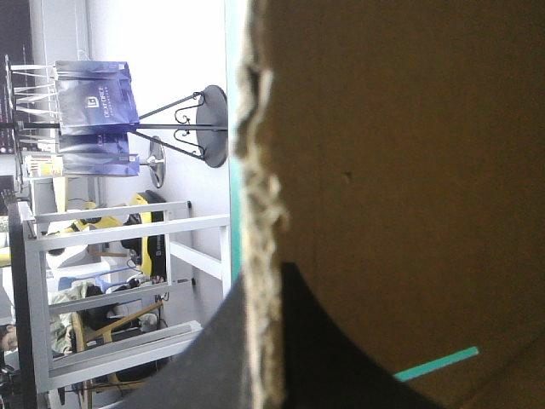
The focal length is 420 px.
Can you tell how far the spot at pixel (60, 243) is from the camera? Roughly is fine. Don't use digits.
Six feet

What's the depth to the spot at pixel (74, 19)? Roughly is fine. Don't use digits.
Fourteen feet

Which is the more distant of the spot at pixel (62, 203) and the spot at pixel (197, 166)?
The spot at pixel (62, 203)

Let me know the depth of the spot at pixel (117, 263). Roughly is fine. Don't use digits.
Fourteen feet

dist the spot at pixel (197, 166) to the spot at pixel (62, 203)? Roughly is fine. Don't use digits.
Five feet

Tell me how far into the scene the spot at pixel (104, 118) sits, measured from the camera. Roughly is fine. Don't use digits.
Eight feet

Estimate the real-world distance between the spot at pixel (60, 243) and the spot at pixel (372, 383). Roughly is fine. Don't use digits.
Seven feet

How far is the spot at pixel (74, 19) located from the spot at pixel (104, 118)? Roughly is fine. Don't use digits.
Eight feet

